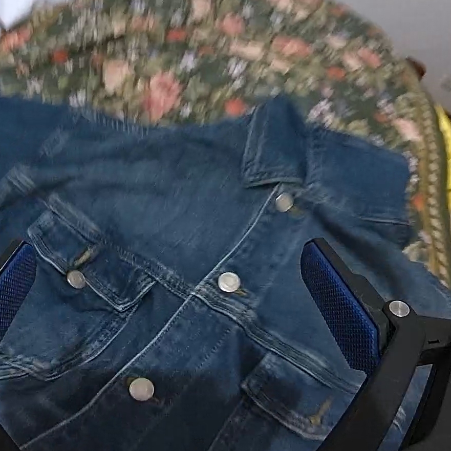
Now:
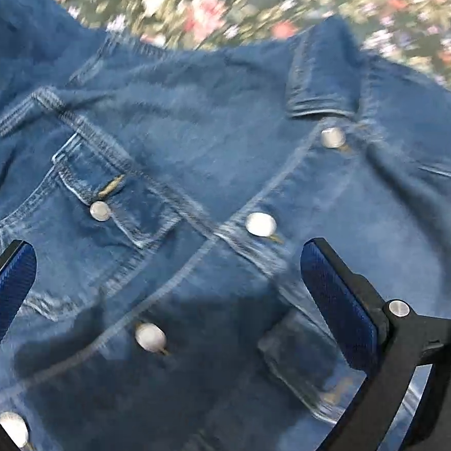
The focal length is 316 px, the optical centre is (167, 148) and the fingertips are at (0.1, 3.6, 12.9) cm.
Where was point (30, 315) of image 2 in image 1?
[22, 377]
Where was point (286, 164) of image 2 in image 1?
[244, 229]
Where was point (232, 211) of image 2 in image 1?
[202, 273]
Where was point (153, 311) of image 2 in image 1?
[139, 365]
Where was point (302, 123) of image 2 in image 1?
[256, 192]
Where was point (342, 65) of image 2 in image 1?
[289, 138]
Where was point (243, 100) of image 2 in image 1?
[202, 173]
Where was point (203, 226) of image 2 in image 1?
[176, 288]
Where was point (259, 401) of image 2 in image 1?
[249, 433]
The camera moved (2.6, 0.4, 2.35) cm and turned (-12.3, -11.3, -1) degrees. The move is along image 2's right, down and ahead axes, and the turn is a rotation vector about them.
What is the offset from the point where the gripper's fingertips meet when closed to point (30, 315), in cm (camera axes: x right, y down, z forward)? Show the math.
In image 1: (22, 377)
Lens distortion: too large to triangulate
Depth ~ 18.0 cm
Right of the camera ~ -9.4 cm
Down from the camera ~ 11.5 cm
From the fingertips = (right, down, depth) - fingertips = (-9.4, 11.5, 18.0) - (0.1, 3.6, 12.9) = (-9.5, 7.9, 5.1) cm
If I closed now, would that point be between the fingertips? no
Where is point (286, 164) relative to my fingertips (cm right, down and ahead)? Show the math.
In image 1: (244, 229)
Lens distortion: too large to triangulate
Depth ~ 22.8 cm
Right of the camera ~ 9.1 cm
Down from the camera ~ 1.2 cm
From the fingertips = (right, down, depth) - fingertips = (9.1, 1.2, 22.8) - (0.1, 3.6, 12.9) = (9.0, -2.4, 9.9) cm
If I closed now, would that point be between the fingertips? no
